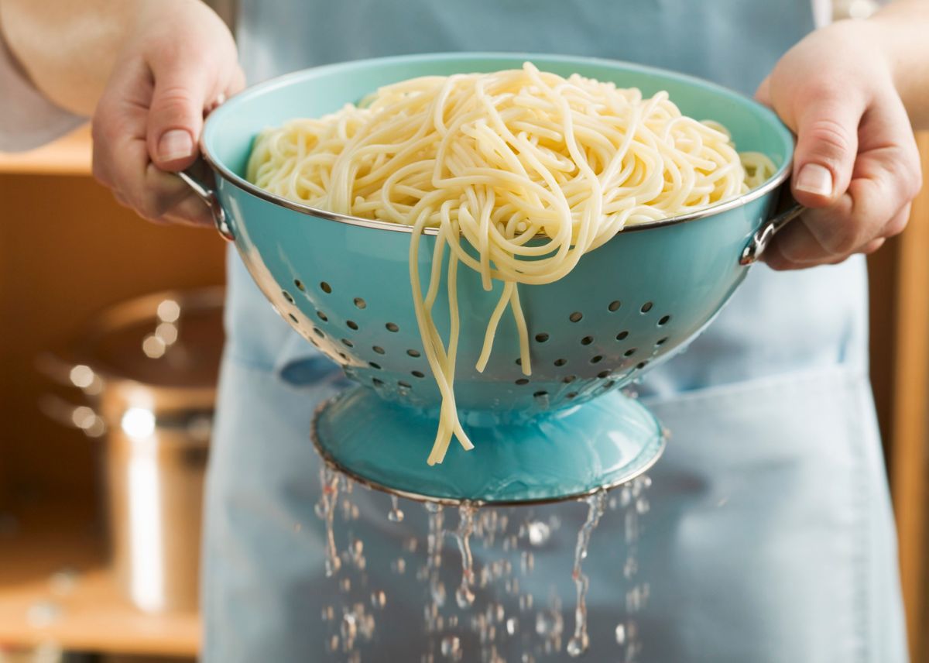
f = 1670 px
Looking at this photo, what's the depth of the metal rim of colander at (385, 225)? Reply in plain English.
The distance from the camera to the metal rim of colander at (385, 225) is 0.625 m.
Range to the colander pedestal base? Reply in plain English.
The camera sees the colander pedestal base at a depth of 0.702 m.
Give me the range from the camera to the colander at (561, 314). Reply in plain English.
Measured from the camera, the colander at (561, 314) is 0.642 m away.
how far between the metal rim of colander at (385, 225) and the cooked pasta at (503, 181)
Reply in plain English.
From the metal rim of colander at (385, 225) to the cooked pasta at (503, 181) it is 0.055 m.
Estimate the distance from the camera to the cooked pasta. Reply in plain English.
The z-distance from the camera to the cooked pasta is 0.652 m.
